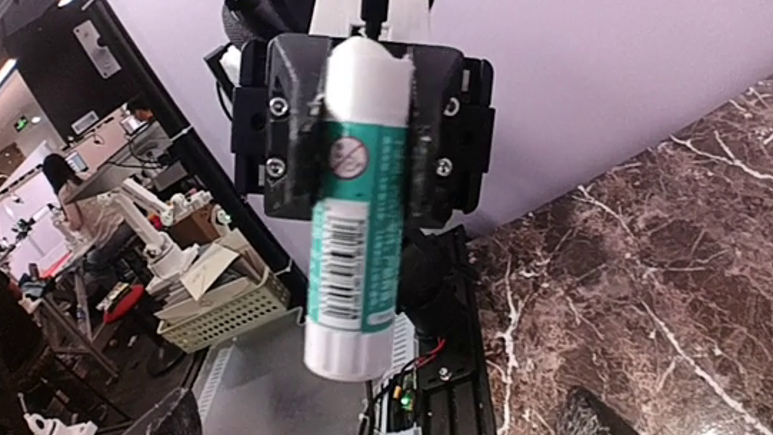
the white ribbed cap near (369,82) est. width - 0.8 inches
measured depth of the glue stick - 4.5 inches
the glue stick width, estimated - 0.8 inches
the label near (359,206) est. width - 0.9 inches
the label near (359,206) actual length - 2.0 inches
closer to camera (the label near (359,206) vs the black post near (200,160)) - the label
longest side of the glue stick - 3.4 inches
